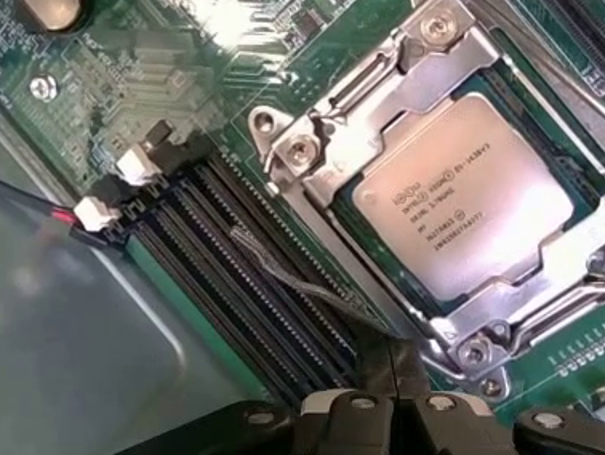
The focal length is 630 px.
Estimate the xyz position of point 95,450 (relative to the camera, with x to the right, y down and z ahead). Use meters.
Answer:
(-0.049, 0.053, 0.155)

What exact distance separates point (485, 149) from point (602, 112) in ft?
0.092

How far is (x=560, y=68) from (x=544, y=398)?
0.089 meters

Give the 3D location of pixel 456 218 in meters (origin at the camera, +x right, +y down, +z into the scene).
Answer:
(0.038, -0.002, 0.155)

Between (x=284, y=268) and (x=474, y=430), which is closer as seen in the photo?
(x=474, y=430)

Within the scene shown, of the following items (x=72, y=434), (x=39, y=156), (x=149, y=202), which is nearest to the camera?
(x=72, y=434)

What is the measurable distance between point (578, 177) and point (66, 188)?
0.149 metres

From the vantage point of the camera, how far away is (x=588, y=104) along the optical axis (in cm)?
14.1

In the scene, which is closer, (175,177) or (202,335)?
(175,177)

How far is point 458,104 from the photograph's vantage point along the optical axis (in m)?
0.146

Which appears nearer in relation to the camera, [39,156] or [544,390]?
[544,390]

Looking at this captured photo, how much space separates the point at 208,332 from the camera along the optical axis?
0.196m

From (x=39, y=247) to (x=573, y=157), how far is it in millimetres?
143

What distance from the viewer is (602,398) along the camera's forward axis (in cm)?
16.2

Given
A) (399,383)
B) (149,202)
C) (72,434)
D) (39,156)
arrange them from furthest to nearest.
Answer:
(39,156) > (149,202) > (72,434) > (399,383)

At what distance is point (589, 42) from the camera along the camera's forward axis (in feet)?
0.447

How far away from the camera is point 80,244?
7.55 inches

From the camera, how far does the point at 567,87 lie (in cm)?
14.2

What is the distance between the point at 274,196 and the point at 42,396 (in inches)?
2.94

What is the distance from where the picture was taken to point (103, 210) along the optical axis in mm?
176

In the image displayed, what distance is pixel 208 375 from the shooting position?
19.7cm

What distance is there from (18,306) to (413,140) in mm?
108

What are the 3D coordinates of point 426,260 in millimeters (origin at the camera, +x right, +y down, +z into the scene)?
(32, 8, 160)
